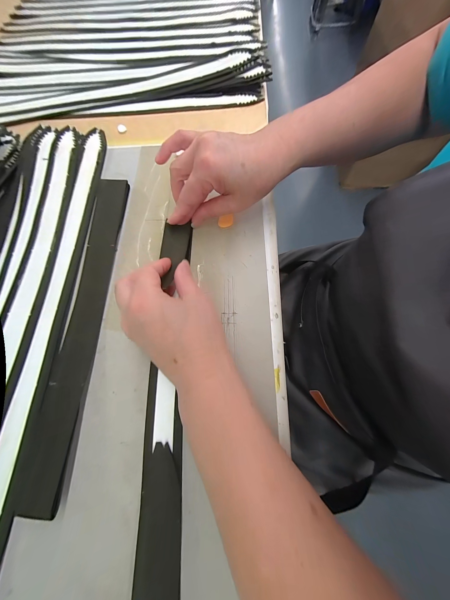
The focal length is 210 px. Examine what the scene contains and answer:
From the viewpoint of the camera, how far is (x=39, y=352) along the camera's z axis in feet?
0.70

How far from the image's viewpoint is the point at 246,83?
337mm

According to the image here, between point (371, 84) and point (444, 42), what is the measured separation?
0.06m

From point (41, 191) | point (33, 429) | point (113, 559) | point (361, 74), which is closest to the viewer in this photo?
point (113, 559)

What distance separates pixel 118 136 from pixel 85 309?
296 mm

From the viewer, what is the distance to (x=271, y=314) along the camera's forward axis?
0.22 m

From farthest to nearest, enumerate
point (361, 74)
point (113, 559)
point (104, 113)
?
point (104, 113), point (361, 74), point (113, 559)

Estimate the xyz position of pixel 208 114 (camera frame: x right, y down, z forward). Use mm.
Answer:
(-27, -305, 340)

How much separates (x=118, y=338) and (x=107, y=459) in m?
0.11

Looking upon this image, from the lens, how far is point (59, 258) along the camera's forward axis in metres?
0.26

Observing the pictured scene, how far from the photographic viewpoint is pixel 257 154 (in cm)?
19.3

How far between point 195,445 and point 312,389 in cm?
23.1

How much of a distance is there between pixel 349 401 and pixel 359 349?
8.1cm

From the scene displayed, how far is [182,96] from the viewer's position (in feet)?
1.14

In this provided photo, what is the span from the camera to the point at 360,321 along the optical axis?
239 mm

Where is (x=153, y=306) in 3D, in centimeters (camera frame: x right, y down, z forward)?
(-5.5, 0.5, 15.8)

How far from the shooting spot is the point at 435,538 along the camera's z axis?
9.33 inches

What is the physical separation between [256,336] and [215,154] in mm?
177

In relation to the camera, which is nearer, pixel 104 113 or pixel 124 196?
pixel 124 196

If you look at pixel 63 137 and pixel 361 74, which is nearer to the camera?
pixel 361 74

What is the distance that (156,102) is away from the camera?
349 mm

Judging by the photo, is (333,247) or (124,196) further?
(333,247)

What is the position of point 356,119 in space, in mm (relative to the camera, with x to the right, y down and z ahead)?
(133, -183, 210)
